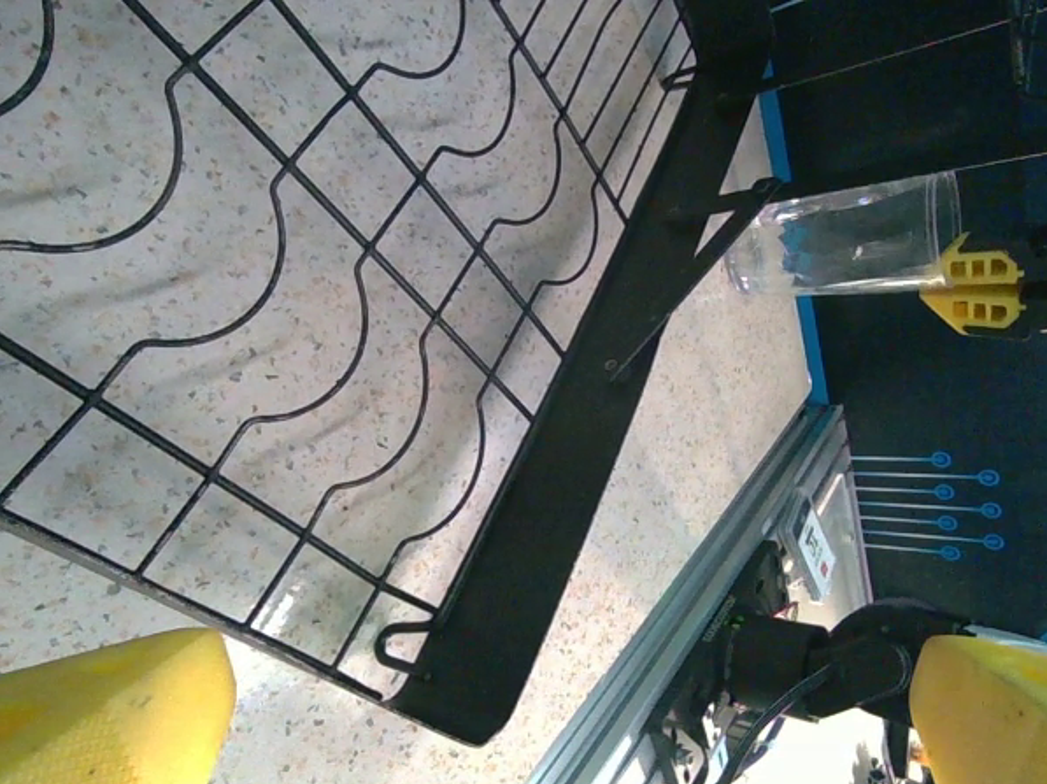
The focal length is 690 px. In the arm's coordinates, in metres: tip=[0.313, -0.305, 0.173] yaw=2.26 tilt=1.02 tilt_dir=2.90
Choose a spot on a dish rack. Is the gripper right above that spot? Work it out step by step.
Dish rack: pixel (577, 439)
Spot straight below the gripper: (148, 566)
Error right in the picture ≈ 0.144 m
Error up in the picture ≈ 0.038 m
Picture right, in the arm's axes = (cos(yaw), sin(yaw)) = (cos(2.26), sin(2.26)) = (-0.636, 0.772)
Picture up, in the arm's axes = (-sin(yaw), cos(yaw)) = (-0.772, -0.636)
Move = error right * picture right + error up * picture up = 0.144 * (-0.636, 0.772) + 0.038 * (-0.772, -0.636) = (-0.121, 0.087) m
Goal = tip + move = (0.313, -0.305) + (-0.121, 0.087) = (0.192, -0.218) m
Distance to move = sqrt((-0.121)^2 + 0.087^2) = 0.149 m
Lined up (within 0.02 m)? 0.149 >= 0.02, so no
